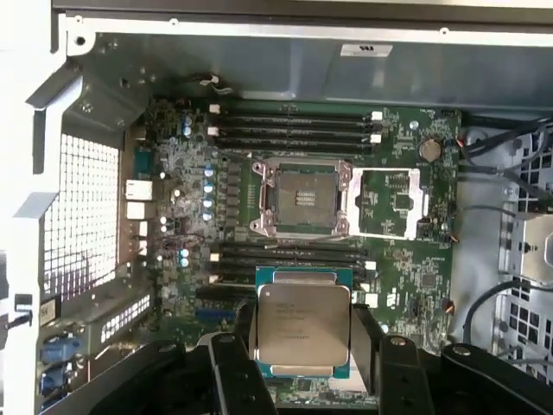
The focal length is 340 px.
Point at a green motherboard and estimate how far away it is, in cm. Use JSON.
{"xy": [271, 183], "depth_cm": 32.4}
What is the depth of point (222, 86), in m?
0.292
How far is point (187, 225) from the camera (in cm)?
32.8
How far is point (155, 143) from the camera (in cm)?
32.6
